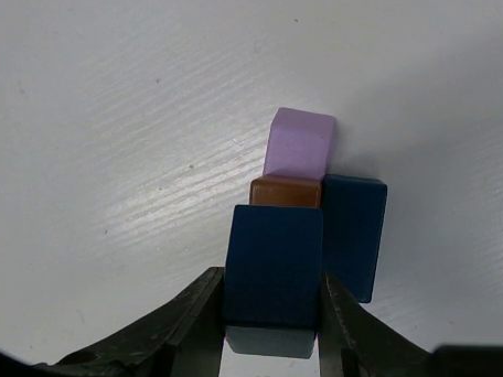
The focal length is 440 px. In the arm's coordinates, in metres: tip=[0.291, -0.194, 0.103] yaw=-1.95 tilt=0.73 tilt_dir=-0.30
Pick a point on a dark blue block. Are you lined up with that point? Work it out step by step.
Dark blue block: at (275, 259)
Going straight down, the gripper lands at: (270, 280)
Error right in the image ~ 0.003 m
Error up in the image ~ 0.011 m
Image right, in the arm's axes = (cos(yaw), sin(yaw)) = (cos(-1.95), sin(-1.95)) = (-0.370, -0.929)
Image up, in the arm's axes = (-sin(yaw), cos(yaw)) = (0.929, -0.370)
Move = error right * image right + error up * image up = 0.003 * (-0.370, -0.929) + 0.011 * (0.929, -0.370) = (0.009, -0.007) m
New position = tip + move = (0.291, -0.194) + (0.009, -0.007) = (0.300, -0.201) m
Distance to move = sqrt(0.009**2 + (-0.007)**2) = 0.011 m
Lined up (within 0.02 m)? 0.011 < 0.02, so yes
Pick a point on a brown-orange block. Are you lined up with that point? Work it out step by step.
Brown-orange block: at (285, 192)
Going straight down, the gripper lands at: (270, 280)
Error right in the image ~ 0.002 m
Error up in the image ~ 0.028 m
Image right, in the arm's axes = (cos(yaw), sin(yaw)) = (cos(-1.95), sin(-1.95)) = (-0.370, -0.929)
Image up, in the arm's axes = (-sin(yaw), cos(yaw)) = (0.929, -0.370)
Move = error right * image right + error up * image up = 0.002 * (-0.370, -0.929) + 0.028 * (0.929, -0.370) = (0.025, -0.012) m
New position = tip + move = (0.291, -0.194) + (0.025, -0.012) = (0.316, -0.206) m
Distance to move = sqrt(0.025**2 + (-0.012)**2) = 0.028 m
Lined up (within 0.02 m)? 0.028 >= 0.02, so no
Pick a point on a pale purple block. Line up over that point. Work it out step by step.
Pale purple block: at (299, 143)
Going straight down, the gripper lands at: (270, 280)
Error right in the image ~ 0.006 m
Error up in the image ~ 0.049 m
Image right, in the arm's axes = (cos(yaw), sin(yaw)) = (cos(-1.95), sin(-1.95)) = (-0.370, -0.929)
Image up, in the arm's axes = (-sin(yaw), cos(yaw)) = (0.929, -0.370)
Move = error right * image right + error up * image up = 0.006 * (-0.370, -0.929) + 0.049 * (0.929, -0.370) = (0.043, -0.024) m
New position = tip + move = (0.291, -0.194) + (0.043, -0.024) = (0.334, -0.218) m
Distance to move = sqrt(0.043**2 + (-0.024)**2) = 0.049 m
Lined up to begin with (within 0.02 m)? 0.049 >= 0.02, so no
